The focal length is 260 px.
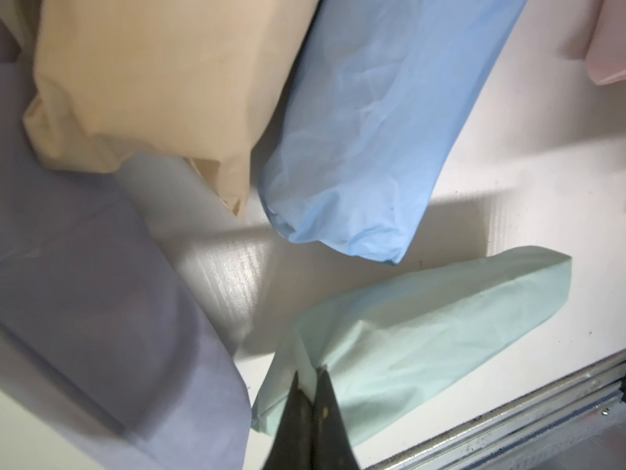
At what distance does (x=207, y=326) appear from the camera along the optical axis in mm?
117

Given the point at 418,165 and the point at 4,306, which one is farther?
the point at 418,165

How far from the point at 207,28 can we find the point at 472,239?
0.587 ft

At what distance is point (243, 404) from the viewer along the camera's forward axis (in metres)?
0.121

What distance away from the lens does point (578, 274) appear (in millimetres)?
221

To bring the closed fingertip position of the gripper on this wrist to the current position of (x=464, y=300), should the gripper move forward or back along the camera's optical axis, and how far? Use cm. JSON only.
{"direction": "forward", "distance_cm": 2.3}

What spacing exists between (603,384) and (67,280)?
491 mm

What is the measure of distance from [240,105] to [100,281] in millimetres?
65

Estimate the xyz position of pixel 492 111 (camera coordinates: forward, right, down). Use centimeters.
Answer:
(14.6, 9.9, -6.4)

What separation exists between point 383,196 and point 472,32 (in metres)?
0.056

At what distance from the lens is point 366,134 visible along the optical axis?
0.277 ft

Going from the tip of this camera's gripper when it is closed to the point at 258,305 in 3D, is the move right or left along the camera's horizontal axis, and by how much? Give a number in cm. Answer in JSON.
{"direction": "left", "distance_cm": 3.0}

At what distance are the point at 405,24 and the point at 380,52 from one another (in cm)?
1.0

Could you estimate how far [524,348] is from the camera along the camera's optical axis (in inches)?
9.42

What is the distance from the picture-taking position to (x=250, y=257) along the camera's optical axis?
136mm

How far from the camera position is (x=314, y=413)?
0.072 meters

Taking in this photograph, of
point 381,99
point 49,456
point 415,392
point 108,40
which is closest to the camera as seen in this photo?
point 108,40

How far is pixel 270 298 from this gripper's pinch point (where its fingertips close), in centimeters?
6.0

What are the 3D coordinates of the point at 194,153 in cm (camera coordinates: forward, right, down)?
(7.2, -3.3, -2.1)

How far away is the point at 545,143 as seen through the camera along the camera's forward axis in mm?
163

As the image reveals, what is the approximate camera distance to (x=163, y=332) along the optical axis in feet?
0.303

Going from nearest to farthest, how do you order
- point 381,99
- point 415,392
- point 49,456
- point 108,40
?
point 108,40, point 381,99, point 415,392, point 49,456

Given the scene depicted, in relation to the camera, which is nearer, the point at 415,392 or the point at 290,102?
the point at 290,102

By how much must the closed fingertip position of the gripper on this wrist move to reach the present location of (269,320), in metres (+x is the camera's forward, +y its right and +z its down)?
(0.058, -0.025, -0.003)

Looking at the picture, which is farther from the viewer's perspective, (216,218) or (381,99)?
(216,218)

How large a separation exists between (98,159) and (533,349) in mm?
338

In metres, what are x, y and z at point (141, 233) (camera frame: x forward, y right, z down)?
(0.103, -0.067, -0.001)
